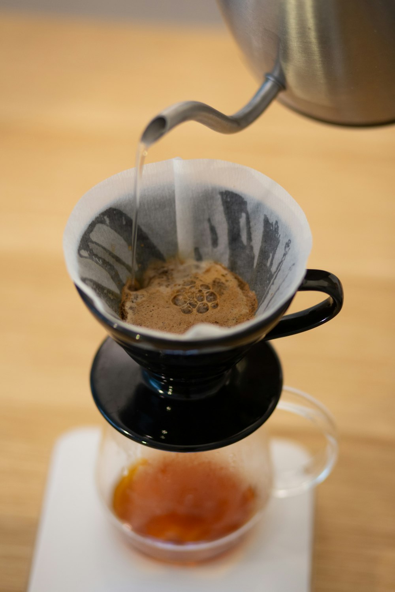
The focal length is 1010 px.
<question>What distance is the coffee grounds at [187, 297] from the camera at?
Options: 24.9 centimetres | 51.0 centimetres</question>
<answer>51.0 centimetres</answer>
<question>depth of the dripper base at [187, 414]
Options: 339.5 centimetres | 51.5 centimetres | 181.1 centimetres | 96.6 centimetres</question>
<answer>51.5 centimetres</answer>
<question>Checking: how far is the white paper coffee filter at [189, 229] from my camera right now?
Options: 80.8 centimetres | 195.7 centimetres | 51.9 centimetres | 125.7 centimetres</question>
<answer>51.9 centimetres</answer>
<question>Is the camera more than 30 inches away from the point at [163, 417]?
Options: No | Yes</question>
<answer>No</answer>
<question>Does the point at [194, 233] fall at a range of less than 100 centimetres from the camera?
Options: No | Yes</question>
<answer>Yes</answer>
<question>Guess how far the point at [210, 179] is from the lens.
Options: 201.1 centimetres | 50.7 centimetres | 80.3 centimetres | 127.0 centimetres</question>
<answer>50.7 centimetres</answer>
